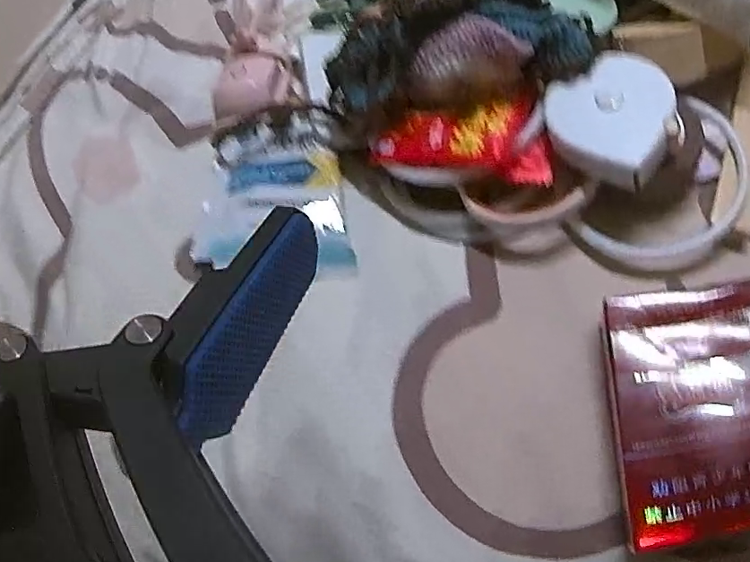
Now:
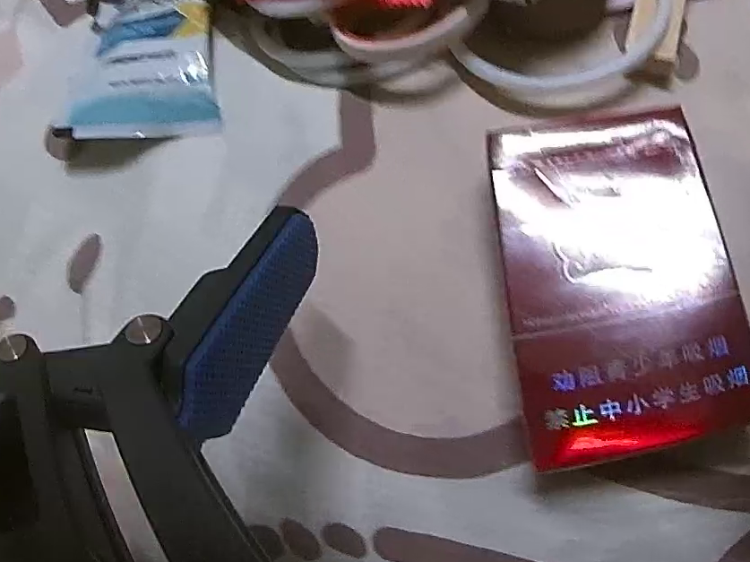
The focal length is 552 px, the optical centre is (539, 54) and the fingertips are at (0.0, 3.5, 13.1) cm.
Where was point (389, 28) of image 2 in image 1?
[509, 195]
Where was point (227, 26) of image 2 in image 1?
[355, 177]
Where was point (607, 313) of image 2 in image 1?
[694, 438]
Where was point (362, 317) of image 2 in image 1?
[494, 439]
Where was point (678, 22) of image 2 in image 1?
out of view
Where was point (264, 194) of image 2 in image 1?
[400, 337]
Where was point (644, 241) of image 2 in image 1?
[724, 384]
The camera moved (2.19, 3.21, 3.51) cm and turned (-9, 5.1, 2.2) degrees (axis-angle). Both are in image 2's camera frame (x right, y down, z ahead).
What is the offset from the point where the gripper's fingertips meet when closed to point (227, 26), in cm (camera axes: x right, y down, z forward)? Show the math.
In image 1: (355, 177)
Lens distortion: too large to triangulate
Depth by eye ≈ 19.4 cm
Right of the camera ≈ -12.4 cm
Down from the camera ≈ -1.1 cm
From the fingertips = (right, down, depth) - fingertips = (-12.4, -1.1, 19.4) - (0.0, 3.5, 13.1) = (-12.4, -4.6, 6.3) cm
Between the fingers? no
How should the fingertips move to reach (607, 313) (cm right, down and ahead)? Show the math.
In image 1: (694, 438)
Lens distortion: too large to triangulate
Depth by eye ≈ 11.1 cm
Right of the camera ≈ 1.5 cm
Down from the camera ≈ 5.7 cm
From the fingertips = (right, down, depth) - fingertips = (1.5, 5.7, 11.1) - (0.0, 3.5, 13.1) = (1.5, 2.2, -2.0) cm
Between the fingers? maybe
